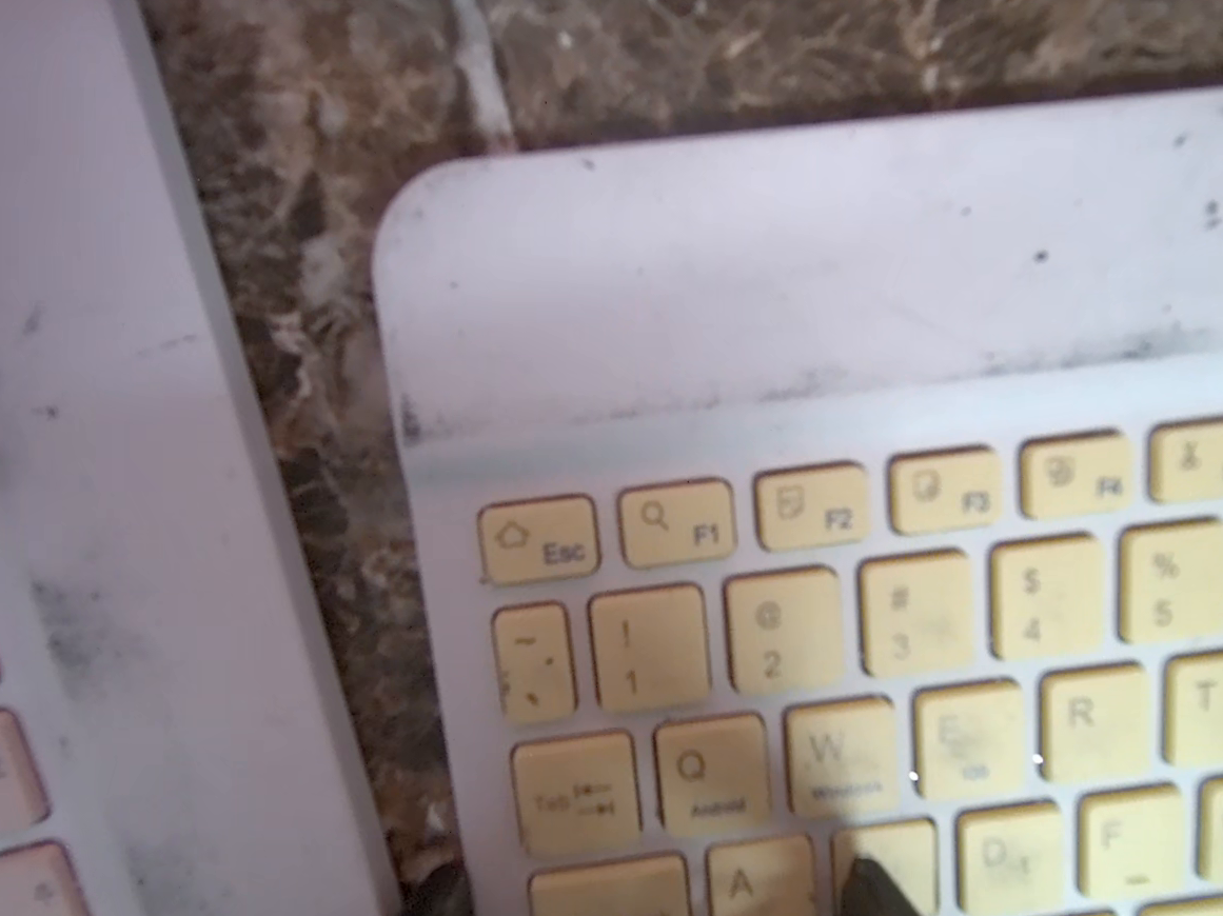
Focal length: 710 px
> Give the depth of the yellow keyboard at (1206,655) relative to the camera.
Approximately 3.4 inches.
